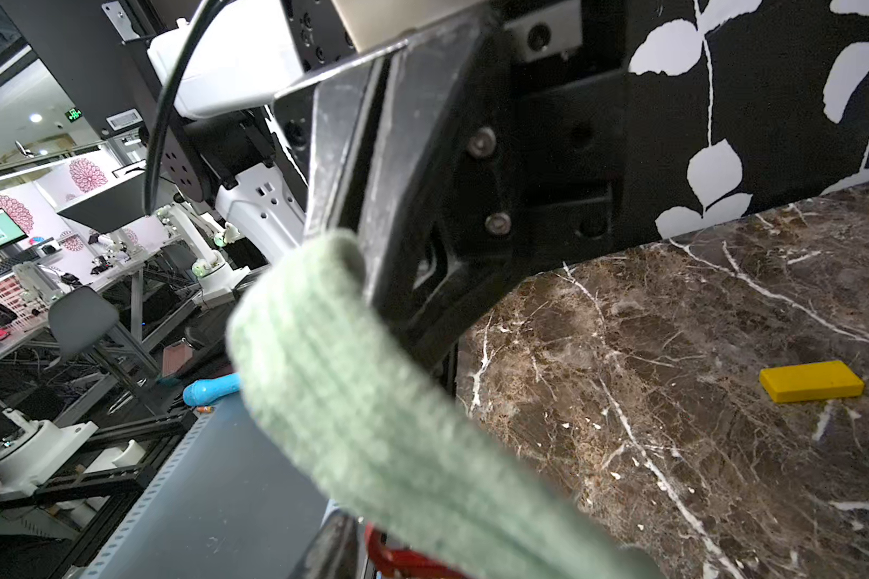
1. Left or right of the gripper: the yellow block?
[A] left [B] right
[B]
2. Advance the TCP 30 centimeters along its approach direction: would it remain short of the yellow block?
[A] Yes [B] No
[B]
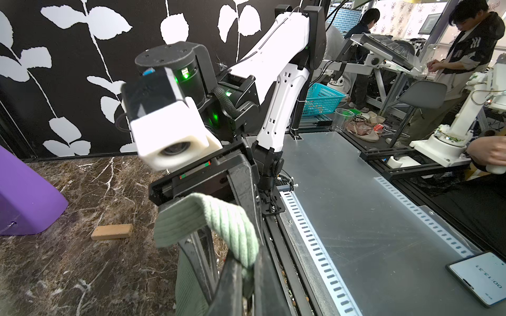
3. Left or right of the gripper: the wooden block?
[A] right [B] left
[B]
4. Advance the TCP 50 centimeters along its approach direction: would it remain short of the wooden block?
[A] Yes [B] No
[B]
